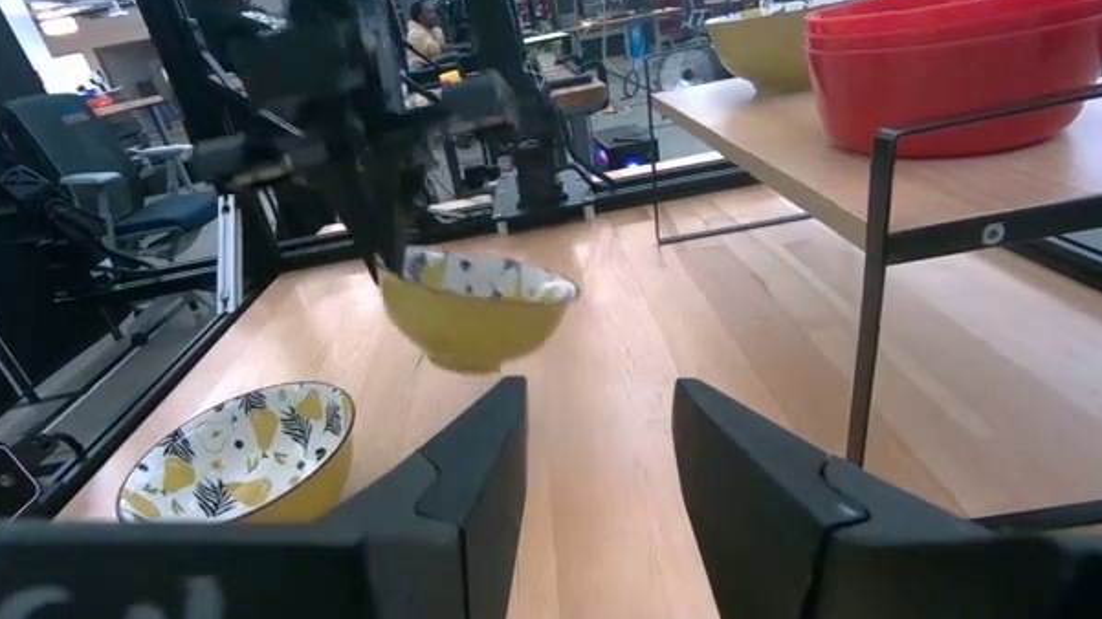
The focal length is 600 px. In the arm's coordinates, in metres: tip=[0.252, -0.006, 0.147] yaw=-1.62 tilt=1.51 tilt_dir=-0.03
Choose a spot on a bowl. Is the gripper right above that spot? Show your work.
Bowl: pixel (248, 466)
Spot straight below the gripper: below the image
Offset right in the image: about -0.219 m
Offset up in the image: about 0.204 m
Image right, in the arm's axes = (cos(yaw), sin(yaw)) = (cos(-1.62), sin(-1.62)) = (-0.049, -0.999)
Image up, in the arm's axes = (-sin(yaw), cos(yaw)) = (0.999, -0.049)
Move = offset right * image right + offset up * image up = -0.219 * (-0.049, -0.999) + 0.204 * (0.999, -0.049) = (0.215, 0.209) m
Goal = tip + move = (0.252, -0.006) + (0.215, 0.209) = (0.467, 0.203) m
Length of the move = sqrt(0.215^2 + 0.209^2) = 0.300 m
Lined up (within 0.02 m)? 0.300 >= 0.02, so no
